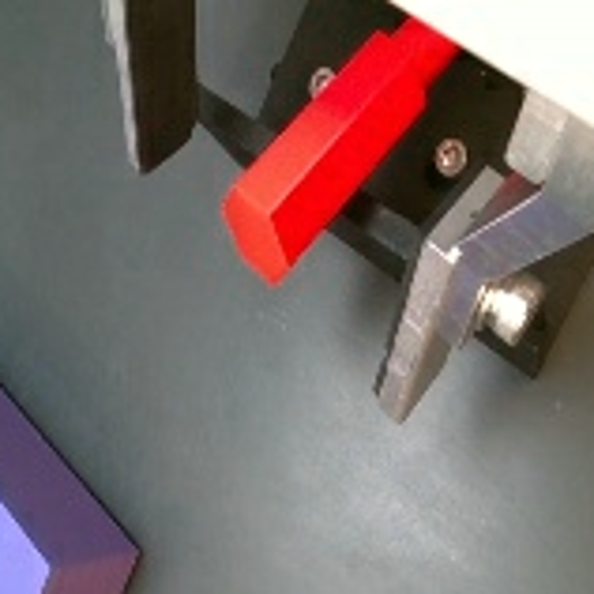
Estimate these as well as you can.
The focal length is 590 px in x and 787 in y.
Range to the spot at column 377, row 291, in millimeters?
210 mm
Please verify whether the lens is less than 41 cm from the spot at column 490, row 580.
yes
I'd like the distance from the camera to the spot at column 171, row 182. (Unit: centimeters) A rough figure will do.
25 cm
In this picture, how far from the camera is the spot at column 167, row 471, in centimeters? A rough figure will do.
23 cm
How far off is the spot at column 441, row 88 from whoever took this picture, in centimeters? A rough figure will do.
21 cm
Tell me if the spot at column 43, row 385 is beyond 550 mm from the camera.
no
